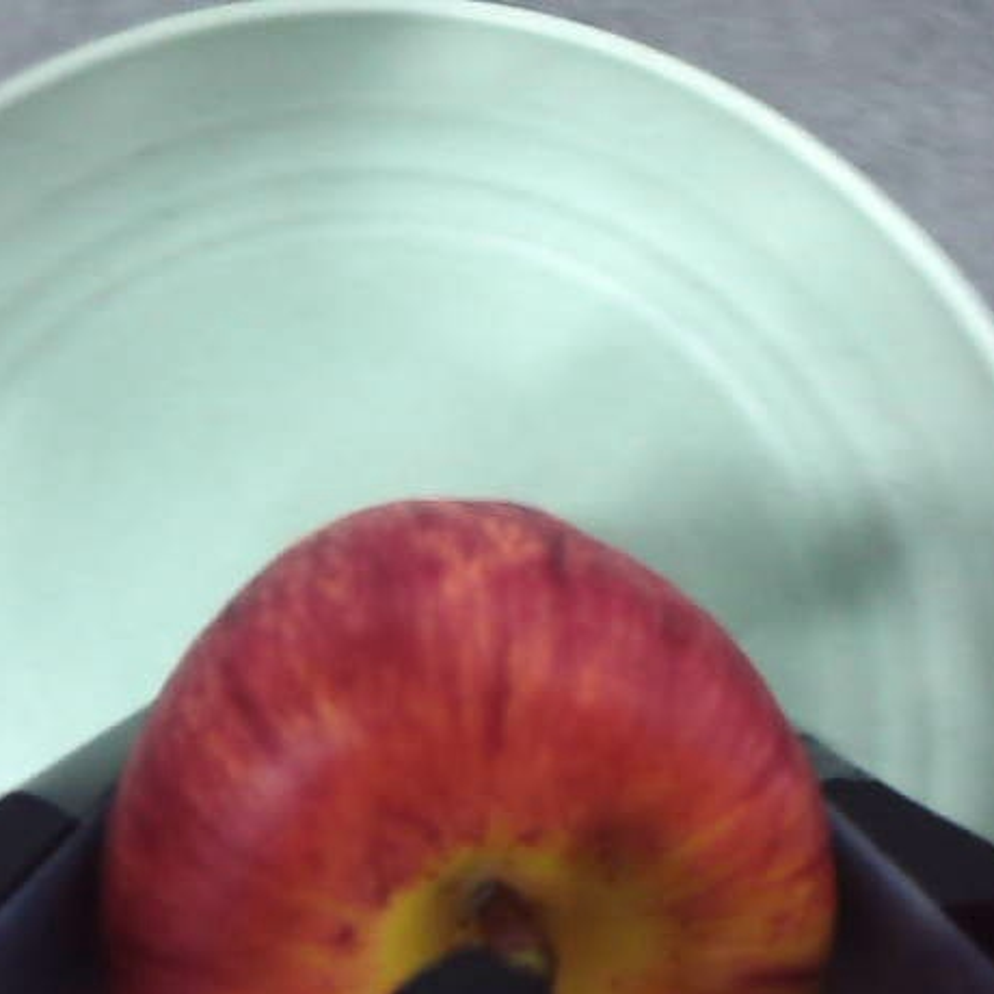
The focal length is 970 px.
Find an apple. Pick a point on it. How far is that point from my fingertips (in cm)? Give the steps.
Where the fingertips would meet: pixel (455, 703), depth ≈ 13.4 cm
Apple: pixel (454, 733), depth ≈ 7.4 cm
Forward = object depth - fingertip depth = 7.4 - 13.4 = -6.0 cm
Right of the fingertips ≈ 0.0 cm
Down from the fingertips ≈ -0.9 cm
Straight-line distance = sqrt(forward^2 + right^2 + down^2) = sqrt((-6.0)^2 + 0.0^2 + (-0.9)^2) = 6.1 cm
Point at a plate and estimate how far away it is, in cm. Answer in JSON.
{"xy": [253, 271], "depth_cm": 16.4}
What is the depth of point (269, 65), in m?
0.152
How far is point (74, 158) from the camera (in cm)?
15.4
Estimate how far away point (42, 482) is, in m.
0.158
